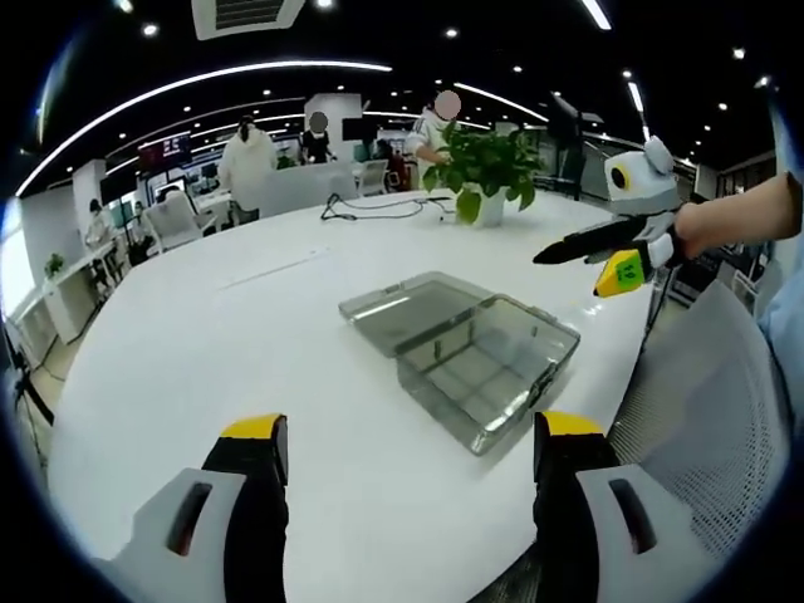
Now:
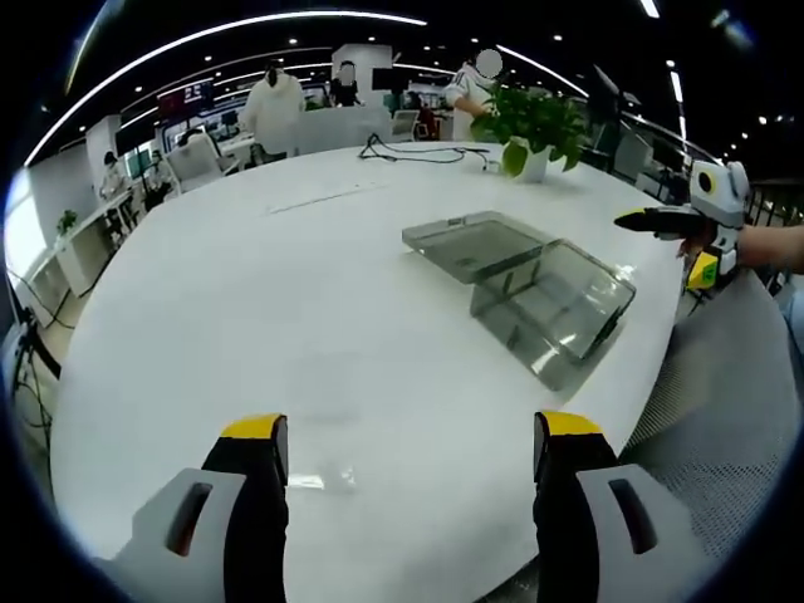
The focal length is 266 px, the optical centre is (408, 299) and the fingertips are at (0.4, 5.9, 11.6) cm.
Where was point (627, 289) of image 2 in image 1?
[570, 336]
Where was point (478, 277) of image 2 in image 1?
[396, 352]
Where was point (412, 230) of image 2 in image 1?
[348, 303]
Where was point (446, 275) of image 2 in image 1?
[375, 350]
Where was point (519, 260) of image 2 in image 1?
[442, 329]
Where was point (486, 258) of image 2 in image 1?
[414, 328]
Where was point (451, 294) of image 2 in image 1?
[384, 367]
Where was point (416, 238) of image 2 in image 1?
[351, 312]
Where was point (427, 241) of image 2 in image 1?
[362, 314]
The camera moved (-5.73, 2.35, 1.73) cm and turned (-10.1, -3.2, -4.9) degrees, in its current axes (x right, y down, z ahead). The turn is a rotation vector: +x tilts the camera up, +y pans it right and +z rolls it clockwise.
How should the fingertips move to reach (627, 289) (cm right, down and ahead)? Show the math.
Same point in image 1: (570, 336)
Lens distortion: too large to triangulate
Estimated depth ≈ 21.5 cm
Right of the camera ≈ 23.6 cm
Down from the camera ≈ -1.1 cm
Offset = (right, down, depth) − fingertips = (23.6, -1.1, 21.5) − (0.4, 5.9, 11.6) = (23.2, -7.0, 9.9) cm
If I closed now, would that point be between the fingertips? no
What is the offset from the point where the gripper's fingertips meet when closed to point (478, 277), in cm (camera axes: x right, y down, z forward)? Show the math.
Same point in image 1: (396, 352)
Lens distortion: small
With the camera's turn undone = (396, 352) rotated by (10.1, 3.2, 4.9) degrees = (409, 304)
Disparity in x = 409 − 478 = -69 px
Pixels from centre = 409 − 408 = 1 px
Depth = (focal length × move right − pixels from centre × move ahead) ÷ disparity = (266 × (-5.73) − 1 × 1.73) ÷ (-69) = (-1524.18 − 1.73) ÷ (-69) = -1525.91 ÷ (-69) = 22.1 cm
Right of the camera = (x − centre x) × depth ÷ focal length = (478 − 408) × 22.1 ÷ 266 = 5.8 cm
Down from the camera = (y − centre y) × depth ÷ focal length = (277 − 299) × 22.1 ÷ 266 = -1.8 cm
Offset = (right, down, depth) − fingertips = (5.8, -1.8, 22.1) − (0.4, 5.9, 11.6) = (5.4, -7.7, 10.5) cm
If I closed now, would that point be between the fingertips? no
